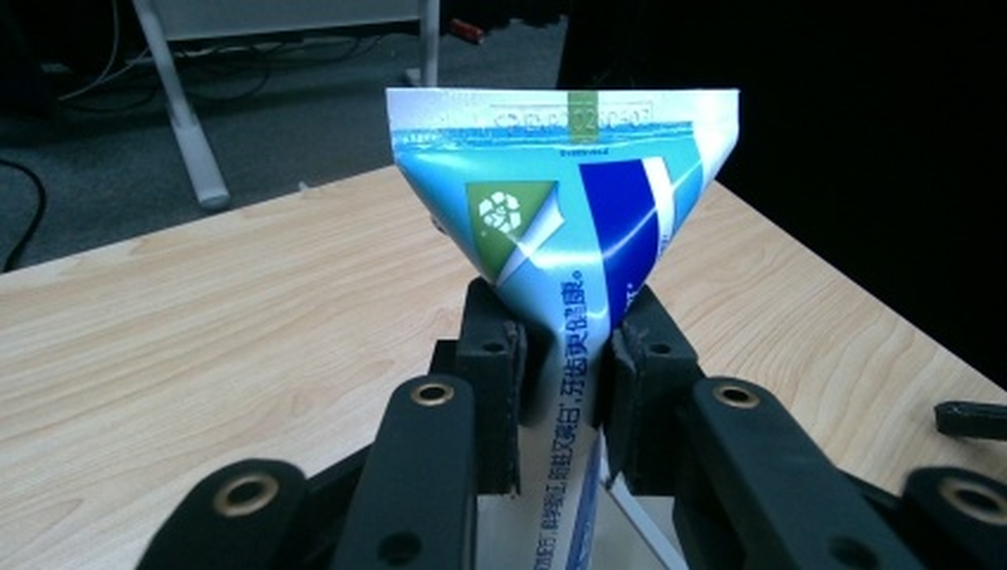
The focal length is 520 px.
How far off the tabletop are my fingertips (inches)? The drop is 7.5 inches.
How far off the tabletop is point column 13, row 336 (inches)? Its height is 0.0 inches.
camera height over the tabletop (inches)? It's 11.0 inches up.
